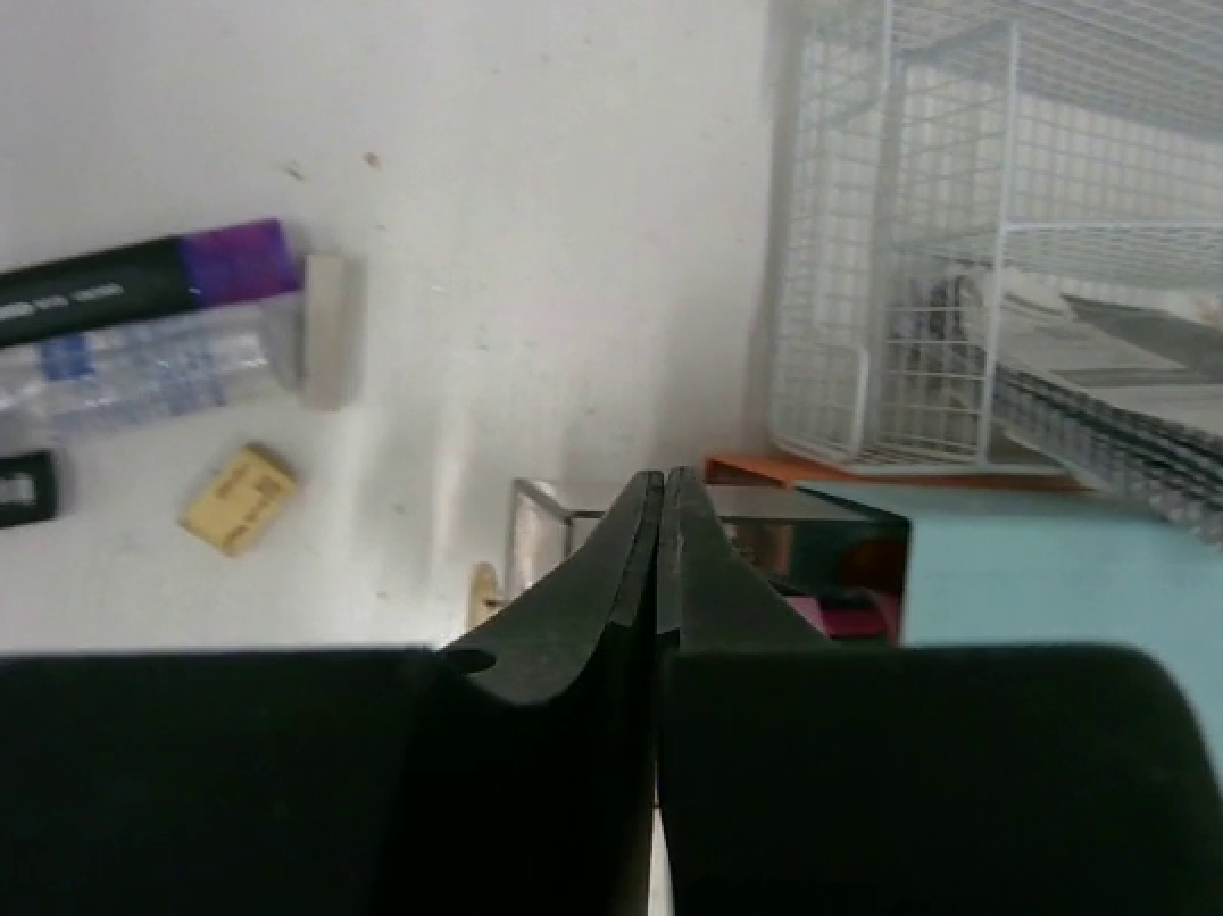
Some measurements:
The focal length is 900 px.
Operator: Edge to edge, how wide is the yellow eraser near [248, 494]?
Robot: 2.2 centimetres
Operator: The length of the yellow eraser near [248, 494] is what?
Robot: 3.3 centimetres
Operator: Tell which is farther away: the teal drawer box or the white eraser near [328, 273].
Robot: The white eraser
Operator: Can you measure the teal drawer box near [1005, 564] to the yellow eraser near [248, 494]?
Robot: 24.7 centimetres
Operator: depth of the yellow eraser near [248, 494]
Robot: 30.3 centimetres
